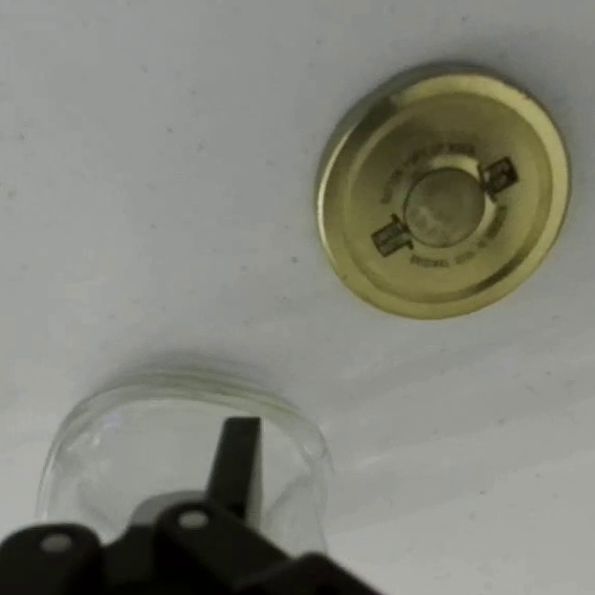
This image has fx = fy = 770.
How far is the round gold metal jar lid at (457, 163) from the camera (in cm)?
19.8
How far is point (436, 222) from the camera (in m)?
0.203
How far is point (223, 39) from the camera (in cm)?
18.0
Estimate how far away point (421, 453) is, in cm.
25.5
